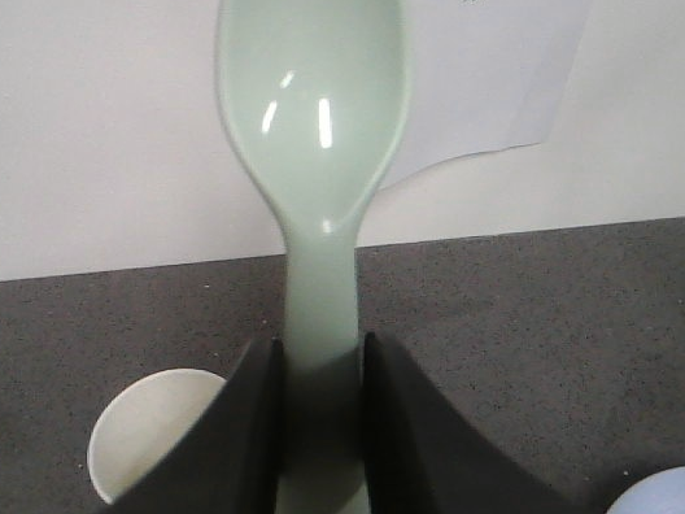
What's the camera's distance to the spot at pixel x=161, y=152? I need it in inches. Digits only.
22.6
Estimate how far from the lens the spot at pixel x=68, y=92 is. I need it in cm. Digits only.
52.0
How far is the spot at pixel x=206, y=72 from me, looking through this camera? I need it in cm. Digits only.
52.8
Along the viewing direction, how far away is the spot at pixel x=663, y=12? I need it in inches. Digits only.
22.2
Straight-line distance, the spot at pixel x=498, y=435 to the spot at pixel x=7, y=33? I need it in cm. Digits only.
49.3
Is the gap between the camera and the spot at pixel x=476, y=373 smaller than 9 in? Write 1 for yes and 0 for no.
0
